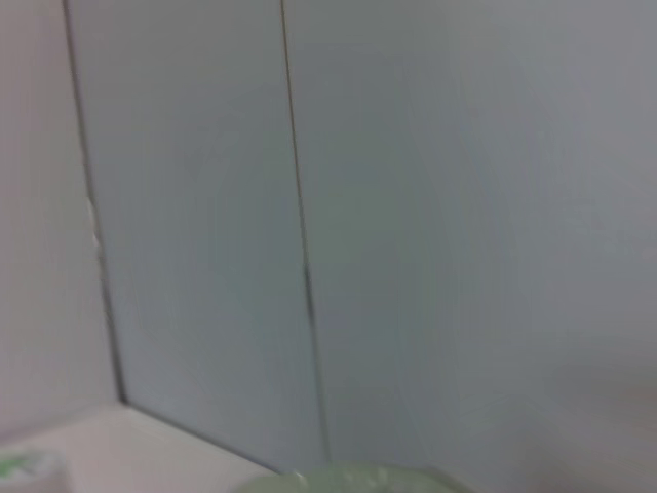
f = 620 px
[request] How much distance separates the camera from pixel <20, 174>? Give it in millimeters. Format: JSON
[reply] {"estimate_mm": 753}
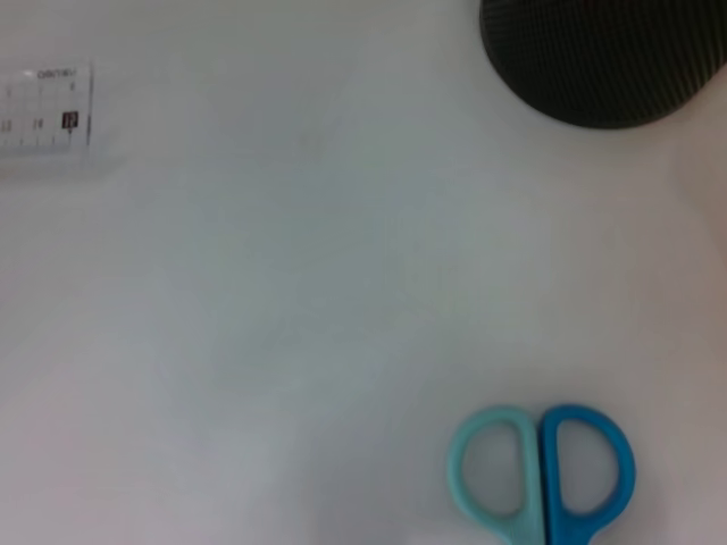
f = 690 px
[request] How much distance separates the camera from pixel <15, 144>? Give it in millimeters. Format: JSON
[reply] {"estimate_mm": 218}
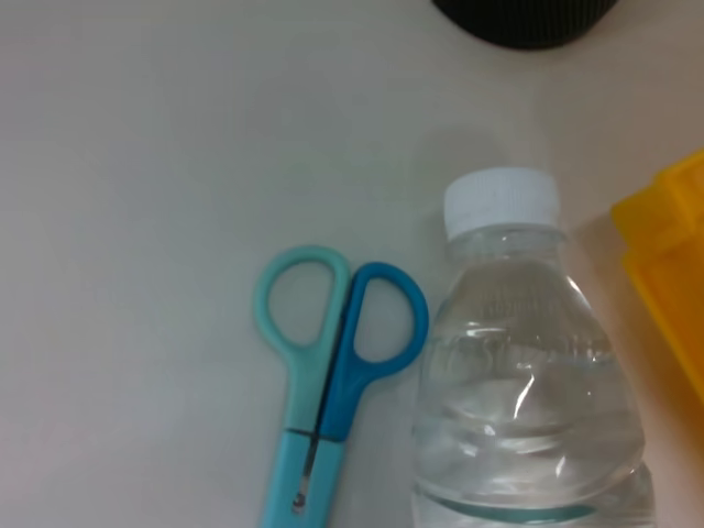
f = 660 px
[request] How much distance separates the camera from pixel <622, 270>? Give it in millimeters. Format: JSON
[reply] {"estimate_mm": 223}
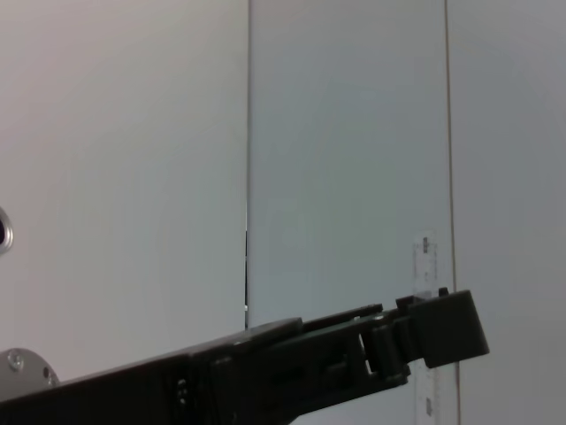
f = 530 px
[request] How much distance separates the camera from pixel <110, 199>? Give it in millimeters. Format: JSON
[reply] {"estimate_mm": 742}
